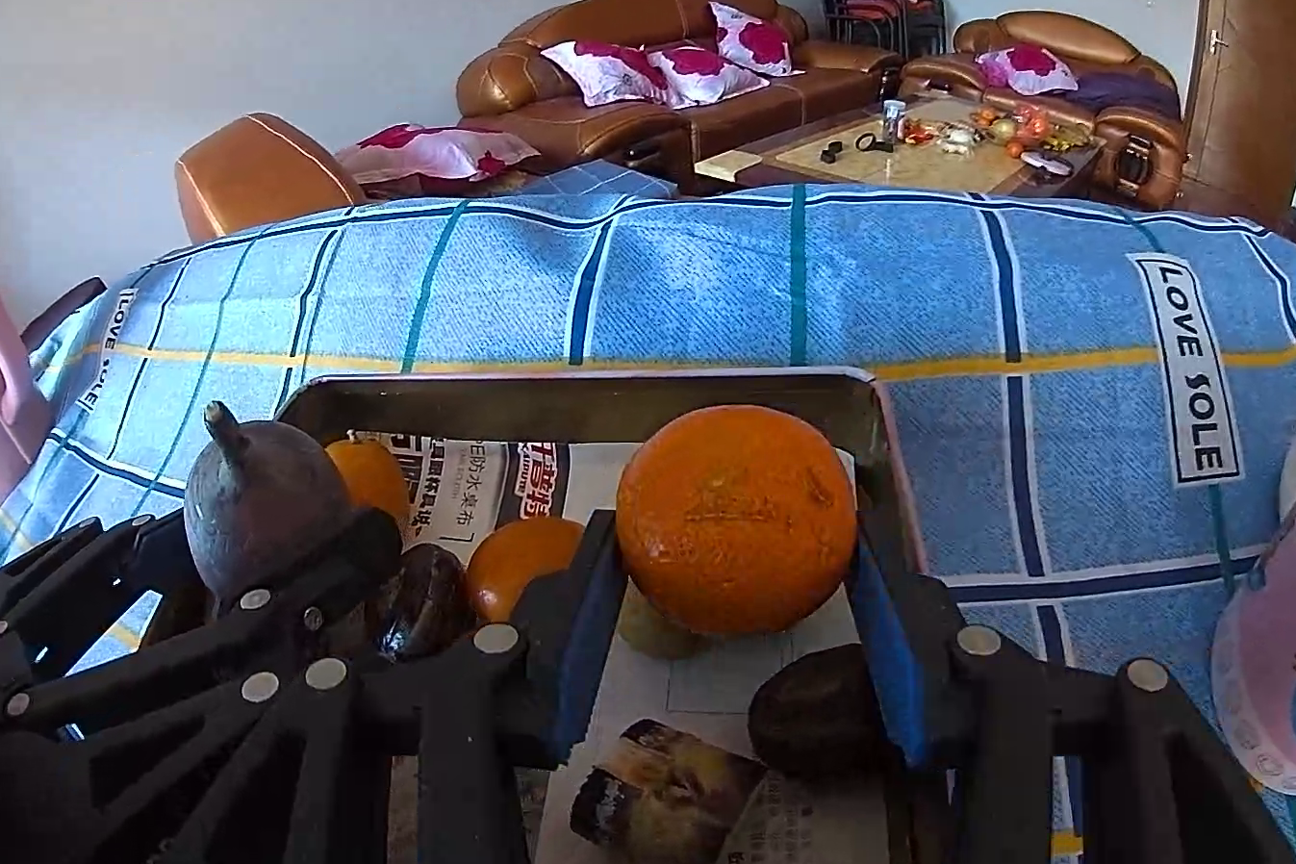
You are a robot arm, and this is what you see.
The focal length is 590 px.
Operator: Of left or right, which half of the picture lacks the part of the blue checked cloth near [1095, 506]?
Robot: Left
Operator: Counting pixel columns from the left edge, does the blue checked cloth near [1095, 506] come after the middle column?
Robot: Yes
Operator: If a scanner bar swept this photo starting at its right side, which would it pass over later, the large orange near [736, 510] or the dark brown fruit near [266, 497]?
Robot: The dark brown fruit
Operator: Which side should I shove the dark brown fruit near [266, 497] from, right or left, so it slides out of the frame across the closer side edge?
Robot: Right
